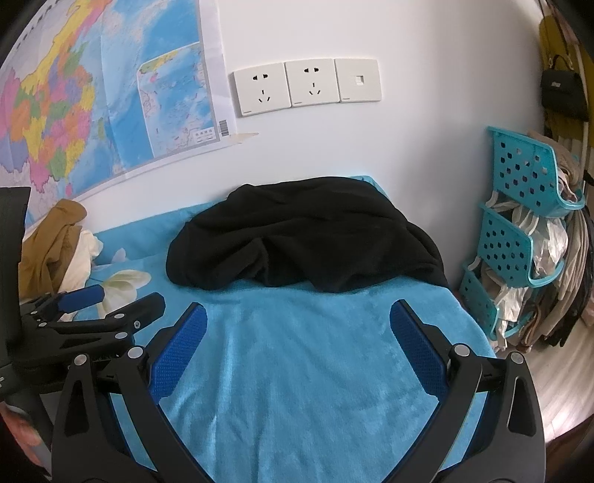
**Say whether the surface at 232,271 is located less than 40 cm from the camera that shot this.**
yep

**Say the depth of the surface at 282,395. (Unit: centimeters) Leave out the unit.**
14.6

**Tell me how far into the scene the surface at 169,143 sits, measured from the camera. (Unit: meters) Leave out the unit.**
0.280

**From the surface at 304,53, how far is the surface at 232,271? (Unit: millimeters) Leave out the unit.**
309

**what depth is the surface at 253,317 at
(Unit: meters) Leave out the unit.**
0.210

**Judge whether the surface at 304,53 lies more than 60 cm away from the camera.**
nope

